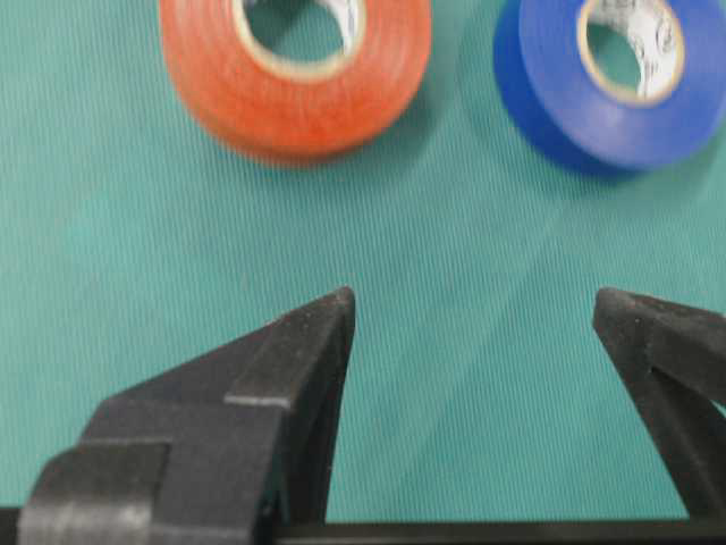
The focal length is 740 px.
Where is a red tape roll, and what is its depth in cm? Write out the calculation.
Pixel: (295, 68)
Edge pixels: (172, 81), (420, 81)
Size in pixels = 420 - 172 = 248 px
Physical size ~ 6.7 cm
Depth = focal length * physical size / size in pixels = 740 * 6.7 / 248 = 20.0 cm
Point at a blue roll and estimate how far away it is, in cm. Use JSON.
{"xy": [618, 75], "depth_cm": 24.2}
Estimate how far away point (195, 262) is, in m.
0.203
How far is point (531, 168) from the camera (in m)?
0.232
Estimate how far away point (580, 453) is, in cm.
22.3
